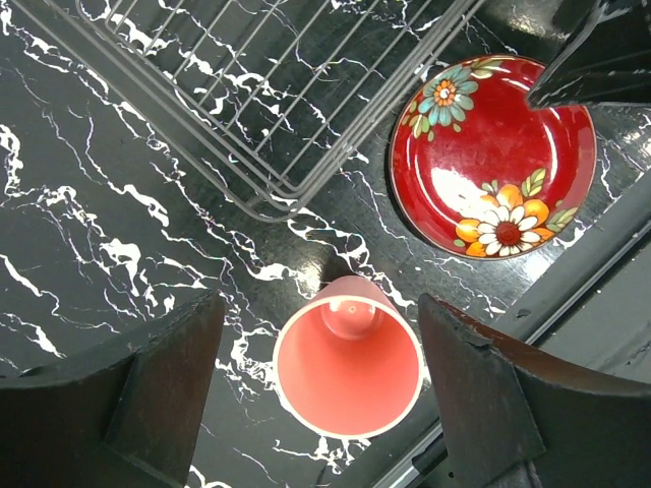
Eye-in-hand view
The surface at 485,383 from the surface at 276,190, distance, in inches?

They're about 11.1 in apart.

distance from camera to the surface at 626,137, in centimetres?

Its depth is about 31.5 cm.

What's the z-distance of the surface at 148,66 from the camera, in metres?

The depth is 0.343 m.

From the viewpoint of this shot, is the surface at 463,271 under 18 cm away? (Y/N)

N

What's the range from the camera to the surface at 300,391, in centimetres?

It's roughly 24.9 cm from the lens.

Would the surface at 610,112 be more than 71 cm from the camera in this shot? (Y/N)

N

